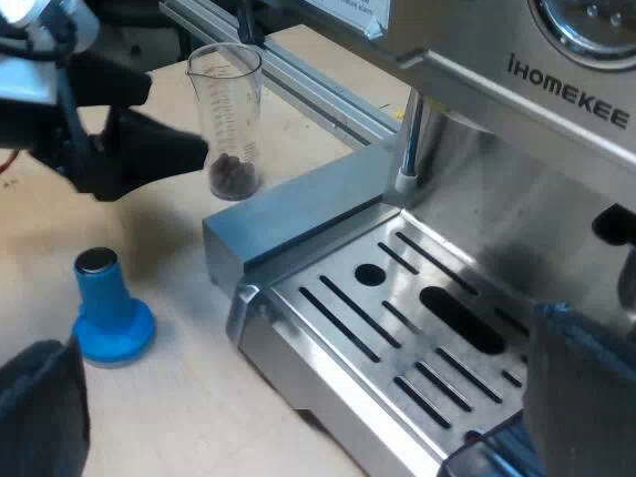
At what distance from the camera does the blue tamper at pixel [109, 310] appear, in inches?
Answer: 15.9 in
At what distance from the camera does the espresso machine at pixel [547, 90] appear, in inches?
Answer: 7.4 in
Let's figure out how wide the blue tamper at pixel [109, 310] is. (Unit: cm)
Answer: 4.3 cm
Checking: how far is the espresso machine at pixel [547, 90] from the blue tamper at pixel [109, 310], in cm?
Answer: 29.4 cm
